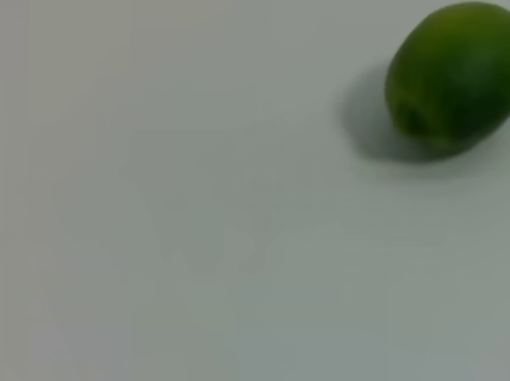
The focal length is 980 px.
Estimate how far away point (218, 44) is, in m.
0.544
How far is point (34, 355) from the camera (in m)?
0.408
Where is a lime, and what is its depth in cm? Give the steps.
Location: (462, 68)
Endpoints: (409, 34), (508, 116)
Span in the image = √((508 - 409)² + (116 - 34)²) = 129 px
Physical span ≈ 6.0 cm
Distance = focal length · physical span / span in the image = 980 · 6.0 / 129 = 45.6 cm
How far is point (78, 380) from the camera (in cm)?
40.0
